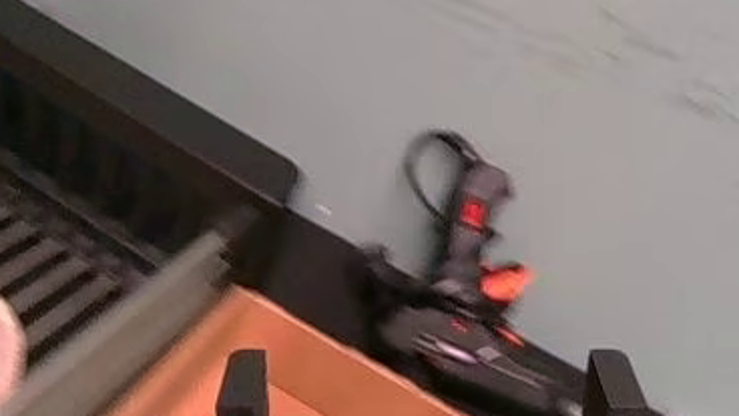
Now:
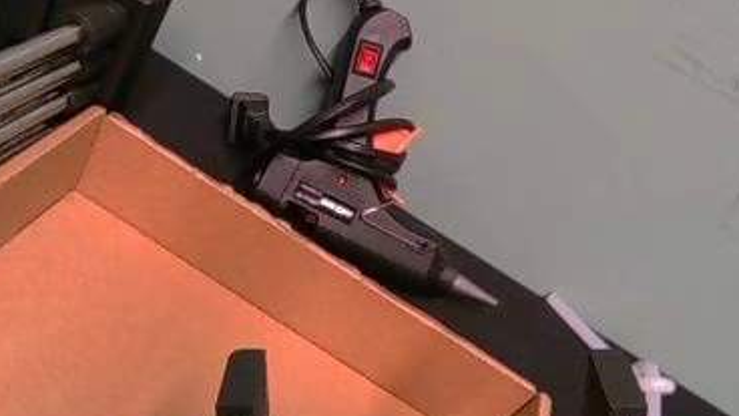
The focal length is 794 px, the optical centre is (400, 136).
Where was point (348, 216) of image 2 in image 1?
[467, 359]
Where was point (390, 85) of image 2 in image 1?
[495, 234]
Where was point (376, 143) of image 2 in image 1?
[488, 291]
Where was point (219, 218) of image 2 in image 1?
[350, 377]
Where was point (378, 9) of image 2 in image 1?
[477, 163]
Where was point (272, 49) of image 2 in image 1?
[387, 200]
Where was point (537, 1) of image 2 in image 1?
[624, 145]
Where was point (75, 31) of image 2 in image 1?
[218, 236]
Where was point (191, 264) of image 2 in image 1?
out of view
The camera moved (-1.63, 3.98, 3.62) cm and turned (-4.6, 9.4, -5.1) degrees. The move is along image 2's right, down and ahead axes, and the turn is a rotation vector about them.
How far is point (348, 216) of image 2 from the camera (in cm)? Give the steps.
In image 1: (467, 359)
Lens distortion: small
Without the rotation = (467, 359) rotated by (4.6, -9.4, 5.1) degrees = (320, 291)
Disparity in y = 291 − 216 = 75 px
Pixels from centre = 291 − 136 = 155 px
Depth = (focal length × move down − pixels from centre × move ahead) ÷ disparity = (794 × 3.98 − 155 × 3.62) ÷ 75 = (3160.12 − 561.1) ÷ 75 = 2599.02 ÷ 75 = 34.7 cm
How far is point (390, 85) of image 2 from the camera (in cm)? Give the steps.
In image 1: (495, 234)
Lens distortion: small
Without the rotation = (495, 234) rotated by (4.6, -9.4, 5.1) degrees = (358, 172)
Disparity in y = 172 − 85 = 87 px
Pixels from centre = 172 − 136 = 36 px
Depth = (focal length × move down − pixels from centre × move ahead) ÷ disparity = (794 × 3.98 − 36 × 3.62) ÷ 87 = (3160.12 − 130.32) ÷ 87 = 3029.8 ÷ 87 = 34.8 cm
